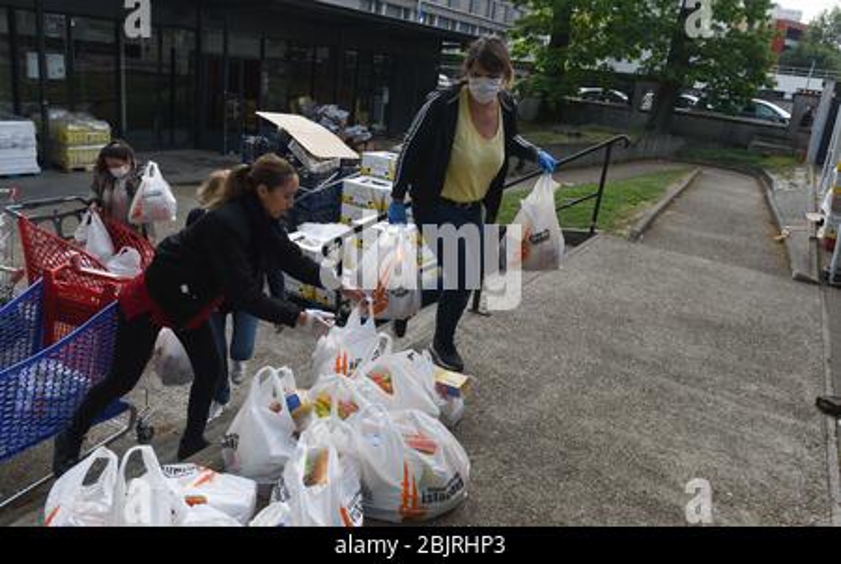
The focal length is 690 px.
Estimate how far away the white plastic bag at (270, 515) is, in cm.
217.8
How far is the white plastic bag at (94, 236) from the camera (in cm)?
397.3
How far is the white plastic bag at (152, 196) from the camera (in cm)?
413.7
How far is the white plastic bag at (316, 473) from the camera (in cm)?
237.1
